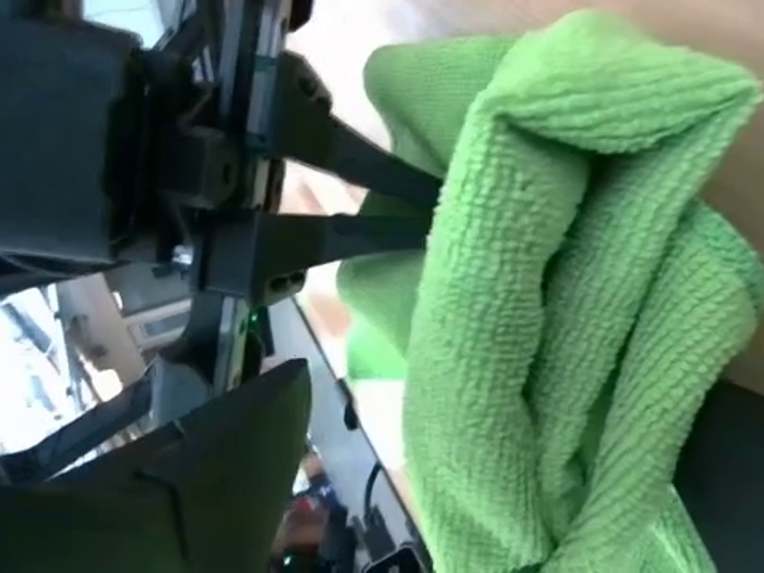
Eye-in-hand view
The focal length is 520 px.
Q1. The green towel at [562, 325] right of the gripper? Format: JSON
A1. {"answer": true}

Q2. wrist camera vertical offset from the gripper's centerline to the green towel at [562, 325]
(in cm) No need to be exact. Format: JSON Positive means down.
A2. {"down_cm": -2}

